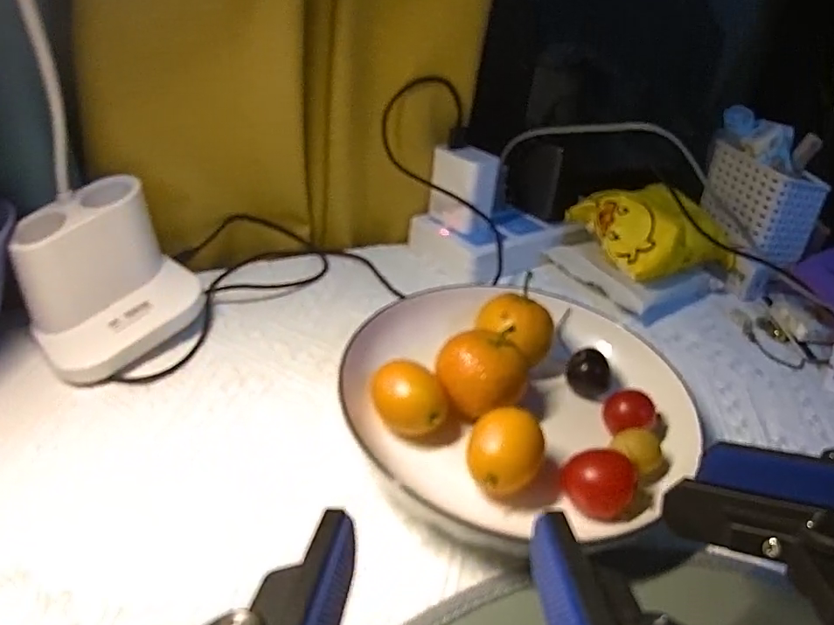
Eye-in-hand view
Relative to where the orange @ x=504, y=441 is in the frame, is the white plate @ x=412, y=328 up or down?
up
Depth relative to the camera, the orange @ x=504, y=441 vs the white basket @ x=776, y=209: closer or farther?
closer
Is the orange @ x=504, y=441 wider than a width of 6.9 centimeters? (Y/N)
N
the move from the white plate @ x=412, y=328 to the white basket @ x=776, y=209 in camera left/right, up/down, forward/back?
right 32.3 centimeters; up 13.3 centimeters; forward 10.9 centimeters
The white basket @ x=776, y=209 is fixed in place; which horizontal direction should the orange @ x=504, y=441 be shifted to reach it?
right
